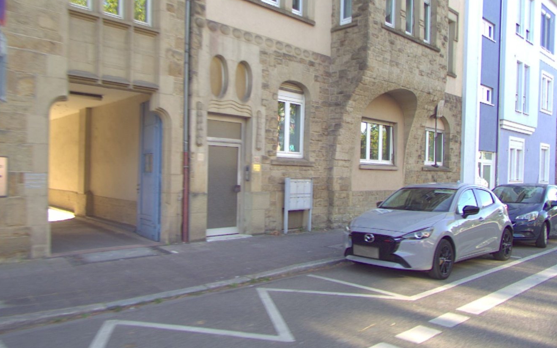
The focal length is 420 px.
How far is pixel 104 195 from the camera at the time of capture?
11.2 metres

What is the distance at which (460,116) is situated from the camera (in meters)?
17.4

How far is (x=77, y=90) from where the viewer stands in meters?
9.46

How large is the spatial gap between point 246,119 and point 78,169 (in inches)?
233

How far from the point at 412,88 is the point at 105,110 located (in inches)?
351

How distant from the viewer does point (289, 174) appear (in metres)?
10.7

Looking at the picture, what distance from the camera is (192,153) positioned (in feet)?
28.4

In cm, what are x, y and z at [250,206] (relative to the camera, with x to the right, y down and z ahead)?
(-67, 74, 988)

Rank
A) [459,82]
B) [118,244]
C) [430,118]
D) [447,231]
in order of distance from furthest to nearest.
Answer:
[459,82] > [430,118] > [118,244] > [447,231]

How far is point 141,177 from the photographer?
9.17m

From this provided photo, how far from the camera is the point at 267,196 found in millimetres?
10114

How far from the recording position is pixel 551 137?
25500 mm

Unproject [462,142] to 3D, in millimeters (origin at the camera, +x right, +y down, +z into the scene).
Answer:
(7345, -1214, 17673)

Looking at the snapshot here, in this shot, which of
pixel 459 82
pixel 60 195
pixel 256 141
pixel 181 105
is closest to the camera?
pixel 181 105

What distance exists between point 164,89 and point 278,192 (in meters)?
3.76

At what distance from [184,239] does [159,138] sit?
2.08m

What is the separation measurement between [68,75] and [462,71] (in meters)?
15.4

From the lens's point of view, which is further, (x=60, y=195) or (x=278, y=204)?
(x=60, y=195)

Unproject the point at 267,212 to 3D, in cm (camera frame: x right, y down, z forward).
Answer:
(-29, 88, 1009)

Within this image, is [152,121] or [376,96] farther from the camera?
[376,96]

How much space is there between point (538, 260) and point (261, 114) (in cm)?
624

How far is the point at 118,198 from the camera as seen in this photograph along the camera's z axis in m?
10.5

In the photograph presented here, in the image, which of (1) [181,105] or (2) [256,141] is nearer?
(1) [181,105]
